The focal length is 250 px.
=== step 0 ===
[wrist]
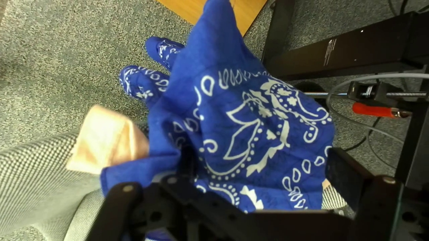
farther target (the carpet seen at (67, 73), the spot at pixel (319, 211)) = The carpet seen at (67, 73)
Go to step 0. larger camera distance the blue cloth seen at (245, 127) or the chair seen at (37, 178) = The chair
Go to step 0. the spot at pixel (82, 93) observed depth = 93 cm
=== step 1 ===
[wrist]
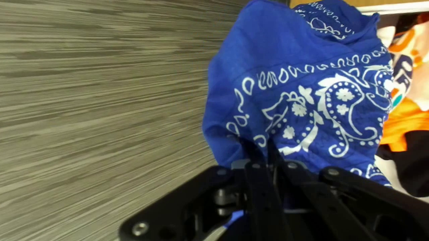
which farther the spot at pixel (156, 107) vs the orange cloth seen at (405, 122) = The spot at pixel (156, 107)
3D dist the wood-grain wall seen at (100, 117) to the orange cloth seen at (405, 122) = 48 cm
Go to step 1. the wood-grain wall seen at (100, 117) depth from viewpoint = 41 cm
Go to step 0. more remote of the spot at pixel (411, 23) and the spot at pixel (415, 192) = The spot at pixel (411, 23)
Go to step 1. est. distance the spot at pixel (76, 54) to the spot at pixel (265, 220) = 40 cm
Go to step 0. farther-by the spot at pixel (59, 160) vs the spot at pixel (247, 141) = 2 cm
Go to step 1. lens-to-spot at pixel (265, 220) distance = 8 cm
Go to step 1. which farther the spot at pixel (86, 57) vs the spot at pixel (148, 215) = The spot at pixel (86, 57)
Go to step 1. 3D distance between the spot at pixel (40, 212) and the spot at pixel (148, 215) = 38 cm
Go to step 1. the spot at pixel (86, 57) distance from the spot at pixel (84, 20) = 5 cm
